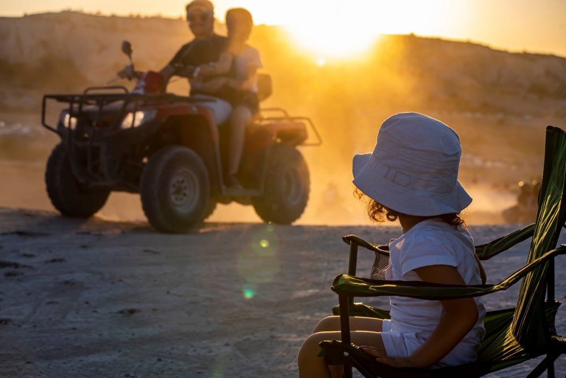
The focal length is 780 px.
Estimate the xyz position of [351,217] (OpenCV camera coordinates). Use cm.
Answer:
(169, 69, 1920)

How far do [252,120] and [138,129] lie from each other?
5.00 feet

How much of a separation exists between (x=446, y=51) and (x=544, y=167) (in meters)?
74.9

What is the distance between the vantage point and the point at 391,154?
2.50 meters

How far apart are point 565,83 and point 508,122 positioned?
82.4 feet

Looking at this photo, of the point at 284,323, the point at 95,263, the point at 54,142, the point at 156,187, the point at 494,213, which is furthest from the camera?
the point at 54,142

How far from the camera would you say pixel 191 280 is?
5.62 meters

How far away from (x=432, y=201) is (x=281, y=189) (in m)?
6.76

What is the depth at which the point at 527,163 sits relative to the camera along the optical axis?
3912 cm

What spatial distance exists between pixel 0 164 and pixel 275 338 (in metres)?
20.4

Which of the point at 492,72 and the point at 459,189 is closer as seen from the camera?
the point at 459,189

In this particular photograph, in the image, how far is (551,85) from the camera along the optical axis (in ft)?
236

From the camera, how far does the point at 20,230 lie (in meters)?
7.62

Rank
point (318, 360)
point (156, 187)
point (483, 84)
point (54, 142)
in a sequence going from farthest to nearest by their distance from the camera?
point (483, 84)
point (54, 142)
point (156, 187)
point (318, 360)

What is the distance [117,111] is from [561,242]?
4453 mm

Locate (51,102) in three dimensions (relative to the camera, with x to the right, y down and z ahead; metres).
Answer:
(-10.72, -4.03, 36.22)

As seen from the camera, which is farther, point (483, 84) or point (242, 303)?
point (483, 84)

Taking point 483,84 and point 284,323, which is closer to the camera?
point 284,323

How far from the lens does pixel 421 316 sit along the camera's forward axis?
2.44 meters

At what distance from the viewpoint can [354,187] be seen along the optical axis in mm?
2635

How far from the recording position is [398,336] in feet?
8.03

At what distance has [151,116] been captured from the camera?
7645mm

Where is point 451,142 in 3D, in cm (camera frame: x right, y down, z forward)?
(53, -15, 246)
